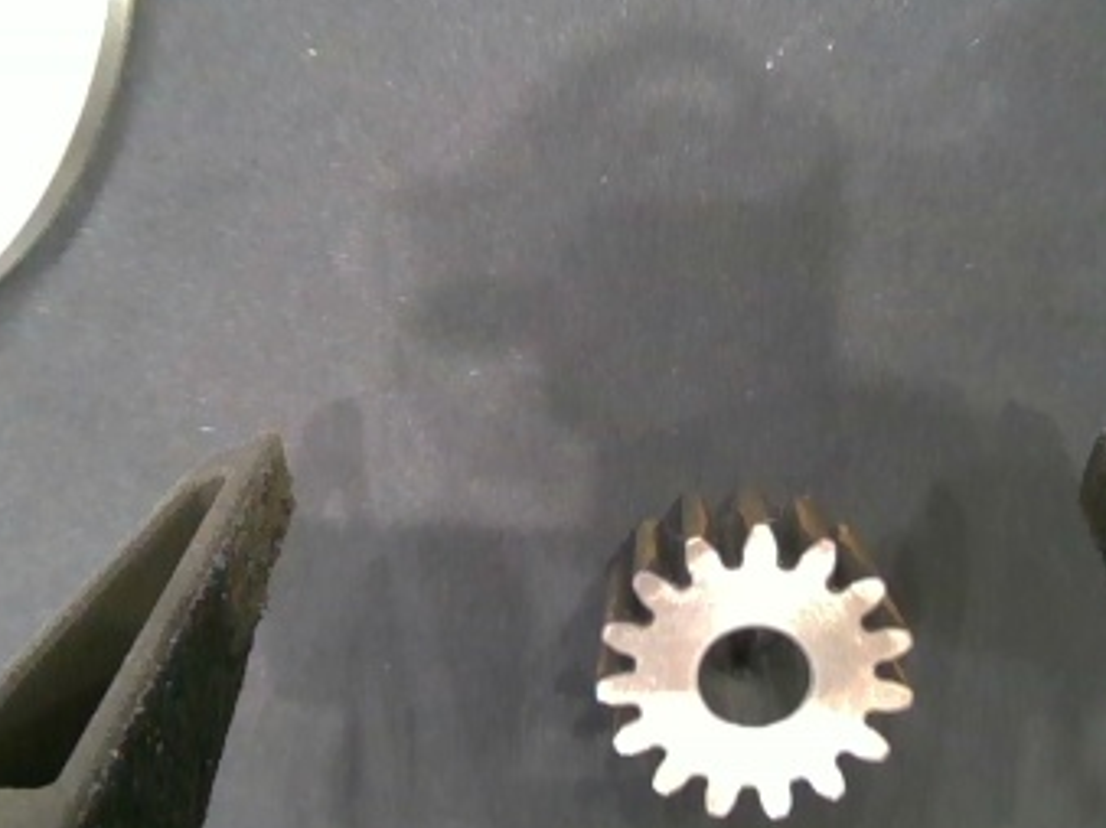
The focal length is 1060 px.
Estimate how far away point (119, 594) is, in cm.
9.8
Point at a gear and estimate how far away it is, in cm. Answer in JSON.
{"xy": [738, 572], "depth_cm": 13.6}
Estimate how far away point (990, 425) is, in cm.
15.4
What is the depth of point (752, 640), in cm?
15.9
